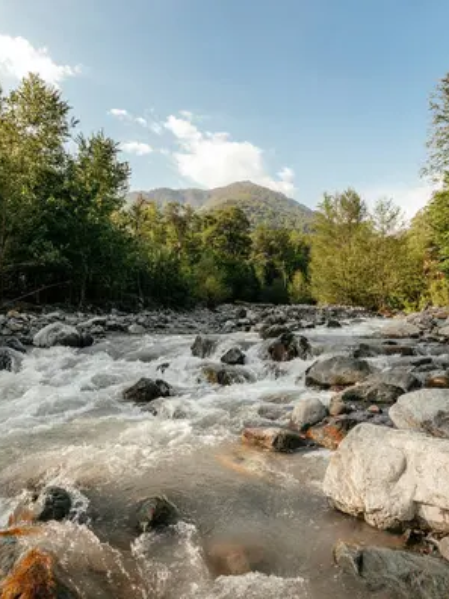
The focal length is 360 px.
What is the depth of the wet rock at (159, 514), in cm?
277.7
